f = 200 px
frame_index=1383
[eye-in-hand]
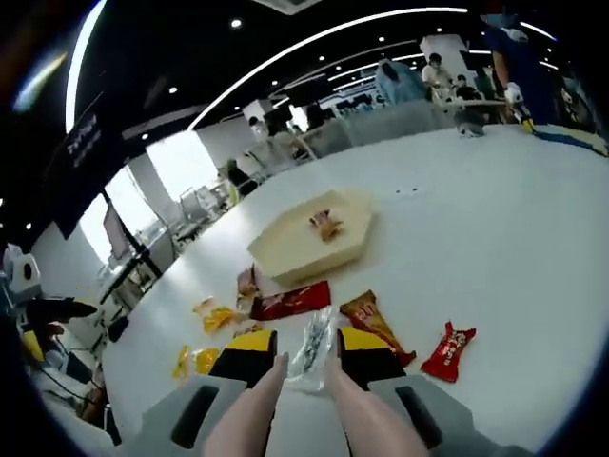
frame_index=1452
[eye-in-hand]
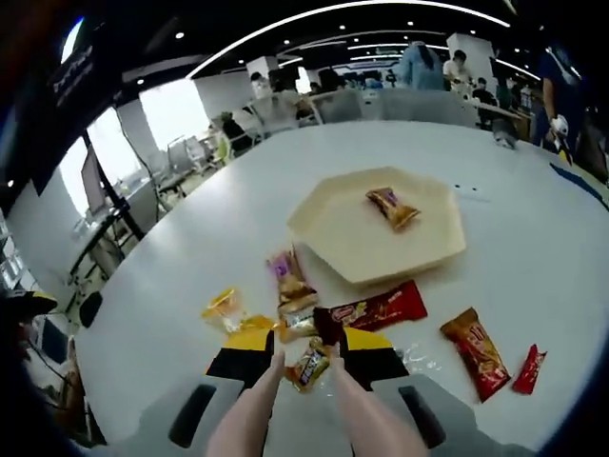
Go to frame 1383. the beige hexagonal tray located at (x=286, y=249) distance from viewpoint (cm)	33
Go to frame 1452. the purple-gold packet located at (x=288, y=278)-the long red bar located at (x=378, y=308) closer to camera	long red bar
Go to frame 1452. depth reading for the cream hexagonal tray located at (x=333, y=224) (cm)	26
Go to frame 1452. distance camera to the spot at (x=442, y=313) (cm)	14
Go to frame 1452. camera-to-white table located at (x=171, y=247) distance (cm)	33
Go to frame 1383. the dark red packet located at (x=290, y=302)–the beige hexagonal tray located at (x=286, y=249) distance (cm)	12
